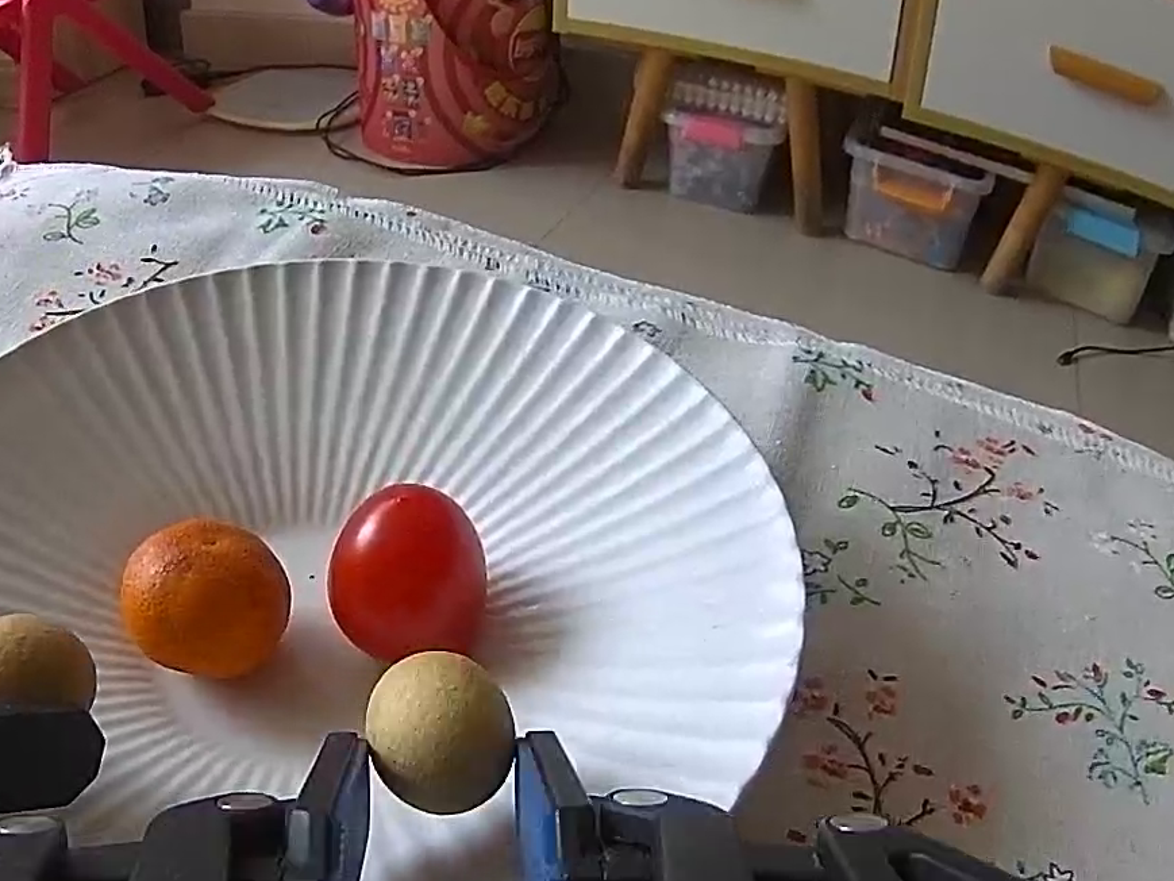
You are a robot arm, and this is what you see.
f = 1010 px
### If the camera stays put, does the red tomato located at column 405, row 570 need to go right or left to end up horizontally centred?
right

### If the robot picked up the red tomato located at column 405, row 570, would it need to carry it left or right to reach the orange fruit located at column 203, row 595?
left

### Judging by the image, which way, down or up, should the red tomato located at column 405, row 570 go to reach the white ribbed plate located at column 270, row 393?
up

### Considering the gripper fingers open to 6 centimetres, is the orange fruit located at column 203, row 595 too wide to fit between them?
no

